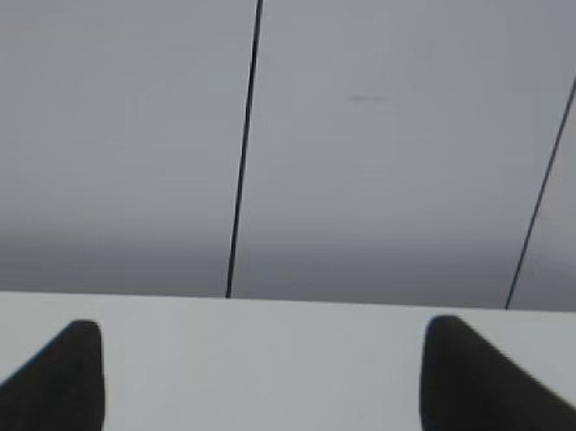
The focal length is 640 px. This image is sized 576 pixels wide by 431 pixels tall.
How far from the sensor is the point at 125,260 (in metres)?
0.665

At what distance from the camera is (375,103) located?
2.045 ft

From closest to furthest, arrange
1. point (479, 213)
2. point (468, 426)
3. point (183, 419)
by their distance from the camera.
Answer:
point (468, 426) < point (183, 419) < point (479, 213)

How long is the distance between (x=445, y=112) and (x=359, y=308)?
0.706 feet

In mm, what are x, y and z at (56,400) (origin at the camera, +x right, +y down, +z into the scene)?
(-34, 27, 93)

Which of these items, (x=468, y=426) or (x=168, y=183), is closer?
(x=468, y=426)

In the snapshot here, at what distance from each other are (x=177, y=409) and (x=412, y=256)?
33.6 cm

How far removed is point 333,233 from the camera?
0.696 m

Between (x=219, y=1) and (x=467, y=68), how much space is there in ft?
0.808

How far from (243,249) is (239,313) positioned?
3.30 inches

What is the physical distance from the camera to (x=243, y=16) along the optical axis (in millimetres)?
564

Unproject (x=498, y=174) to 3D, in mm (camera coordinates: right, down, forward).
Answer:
(221, -44, 686)

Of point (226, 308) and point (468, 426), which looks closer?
point (468, 426)

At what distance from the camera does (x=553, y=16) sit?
606 mm

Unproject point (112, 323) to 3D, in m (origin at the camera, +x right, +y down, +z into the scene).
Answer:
(-0.160, 0.099, 0.581)

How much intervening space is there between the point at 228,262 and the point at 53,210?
188mm

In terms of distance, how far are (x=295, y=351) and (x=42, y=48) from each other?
0.354 metres

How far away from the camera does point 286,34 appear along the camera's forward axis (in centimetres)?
57.7

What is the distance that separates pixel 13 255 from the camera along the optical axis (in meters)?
0.639

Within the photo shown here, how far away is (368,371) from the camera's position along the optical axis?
574 mm

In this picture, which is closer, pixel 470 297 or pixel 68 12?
pixel 68 12

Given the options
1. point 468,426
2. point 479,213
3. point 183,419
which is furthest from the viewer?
point 479,213

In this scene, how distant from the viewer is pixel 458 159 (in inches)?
26.35
